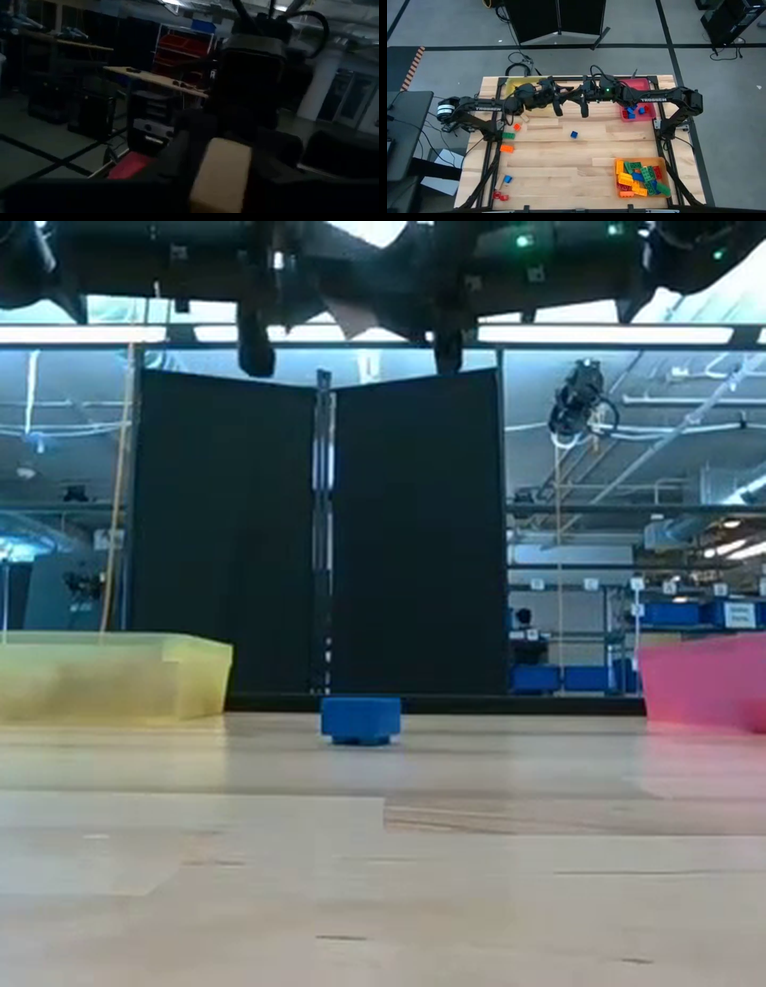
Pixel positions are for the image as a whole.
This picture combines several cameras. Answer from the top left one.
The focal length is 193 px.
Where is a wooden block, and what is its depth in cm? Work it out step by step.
Location: (219, 172)
Opposite edges: (198, 174), (246, 182)
Span in pixels = sqrt((246 - 198)^2 + (182 - 174)^2) = 49 px
Physical span ≈ 1.7 cm
Distance = focal length * physical span / span in pixels = 193 * 1.7 / 49 = 6.7 cm
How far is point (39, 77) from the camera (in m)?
2.43
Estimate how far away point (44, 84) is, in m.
2.43
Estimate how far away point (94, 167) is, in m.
1.85
